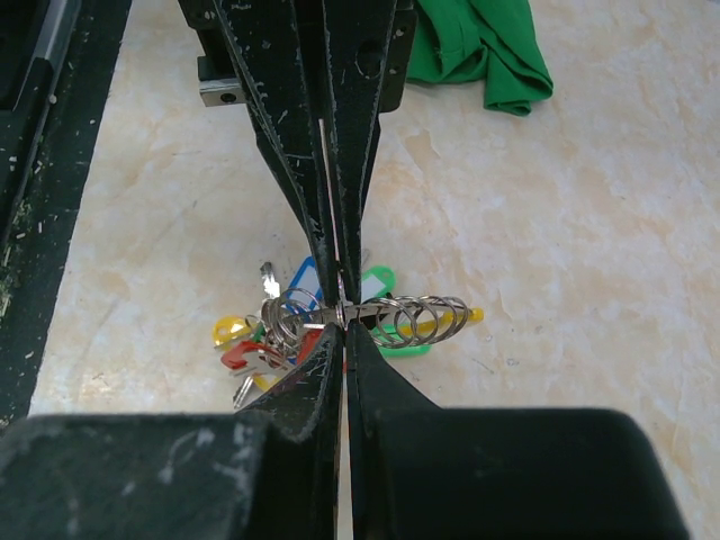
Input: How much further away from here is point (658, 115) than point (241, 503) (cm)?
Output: 45.2
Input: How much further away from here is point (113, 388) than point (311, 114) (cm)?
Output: 13.2
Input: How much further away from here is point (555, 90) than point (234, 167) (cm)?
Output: 12.4
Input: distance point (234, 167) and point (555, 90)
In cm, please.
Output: 33.5
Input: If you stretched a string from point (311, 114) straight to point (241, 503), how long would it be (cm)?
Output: 11.2
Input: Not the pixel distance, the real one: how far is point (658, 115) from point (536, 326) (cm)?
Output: 31.8
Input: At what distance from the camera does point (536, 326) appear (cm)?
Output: 34.9
